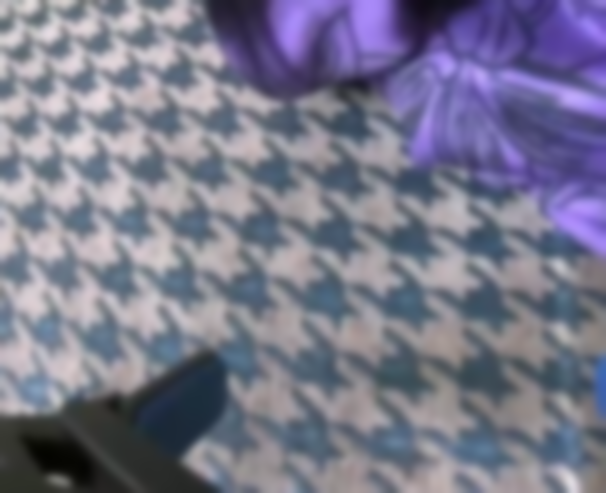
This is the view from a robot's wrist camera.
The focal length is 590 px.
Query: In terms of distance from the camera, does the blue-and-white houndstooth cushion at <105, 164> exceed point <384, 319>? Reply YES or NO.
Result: YES
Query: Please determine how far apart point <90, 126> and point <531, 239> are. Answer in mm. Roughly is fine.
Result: 176 millimeters
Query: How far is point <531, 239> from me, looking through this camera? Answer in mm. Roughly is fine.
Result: 179 millimeters
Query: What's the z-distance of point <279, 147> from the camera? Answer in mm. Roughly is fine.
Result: 210 millimeters
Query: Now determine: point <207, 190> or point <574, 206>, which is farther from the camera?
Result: point <207, 190>
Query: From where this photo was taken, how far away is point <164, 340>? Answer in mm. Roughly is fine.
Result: 187 millimeters
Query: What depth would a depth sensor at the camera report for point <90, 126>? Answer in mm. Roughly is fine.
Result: 231 millimeters
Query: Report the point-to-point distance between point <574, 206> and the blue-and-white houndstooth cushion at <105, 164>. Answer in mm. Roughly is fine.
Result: 169 millimeters
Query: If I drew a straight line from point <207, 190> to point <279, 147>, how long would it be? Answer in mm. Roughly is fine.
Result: 30 millimeters
